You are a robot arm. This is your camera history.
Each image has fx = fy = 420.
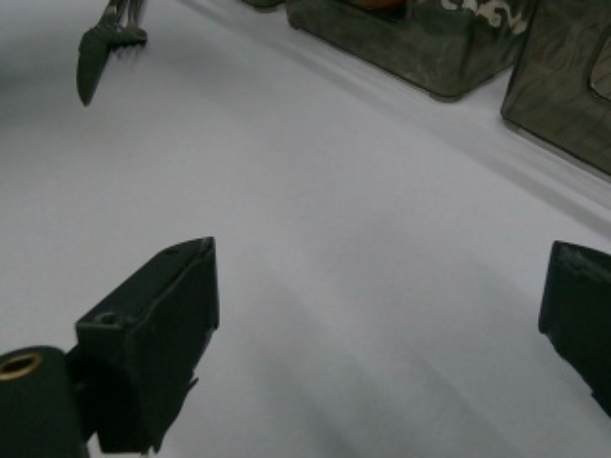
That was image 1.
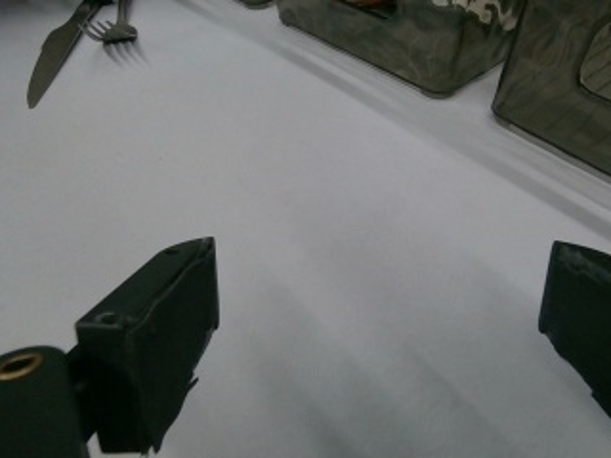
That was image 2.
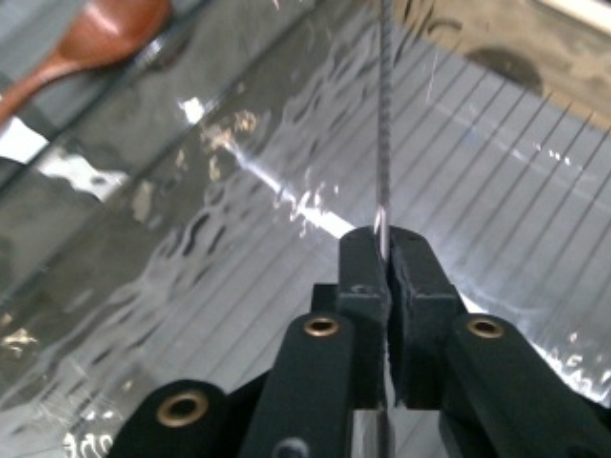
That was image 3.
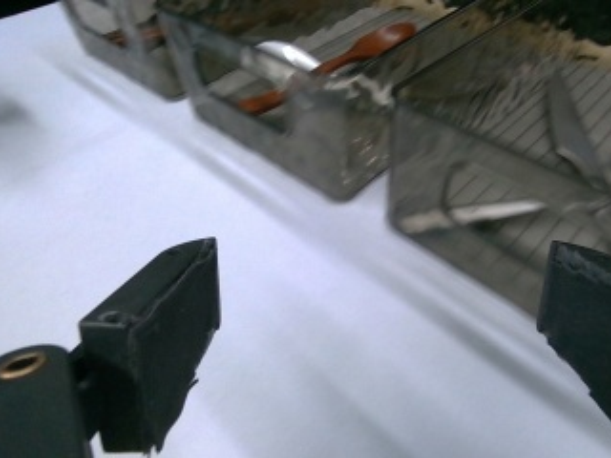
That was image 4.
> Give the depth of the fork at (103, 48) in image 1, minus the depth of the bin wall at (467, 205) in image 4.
125 mm
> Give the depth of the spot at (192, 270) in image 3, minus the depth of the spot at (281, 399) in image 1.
48 mm
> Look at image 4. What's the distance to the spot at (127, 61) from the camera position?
341 mm
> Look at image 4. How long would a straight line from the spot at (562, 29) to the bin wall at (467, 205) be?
222 mm
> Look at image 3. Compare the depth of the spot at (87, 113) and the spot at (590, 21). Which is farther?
the spot at (590, 21)
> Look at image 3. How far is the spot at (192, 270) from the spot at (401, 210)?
91 mm
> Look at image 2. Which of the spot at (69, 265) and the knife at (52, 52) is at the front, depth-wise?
the spot at (69, 265)
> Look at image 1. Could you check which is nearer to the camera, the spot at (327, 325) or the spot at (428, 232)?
the spot at (327, 325)
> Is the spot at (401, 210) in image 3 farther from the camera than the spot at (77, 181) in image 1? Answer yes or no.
no
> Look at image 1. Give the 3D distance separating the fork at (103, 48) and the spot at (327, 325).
259 mm
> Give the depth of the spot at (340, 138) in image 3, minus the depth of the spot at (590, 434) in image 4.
44 mm
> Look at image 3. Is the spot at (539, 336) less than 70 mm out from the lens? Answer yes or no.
no
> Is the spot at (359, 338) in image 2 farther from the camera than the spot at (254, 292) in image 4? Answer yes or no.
no
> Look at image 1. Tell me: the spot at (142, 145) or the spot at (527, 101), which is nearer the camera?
the spot at (527, 101)
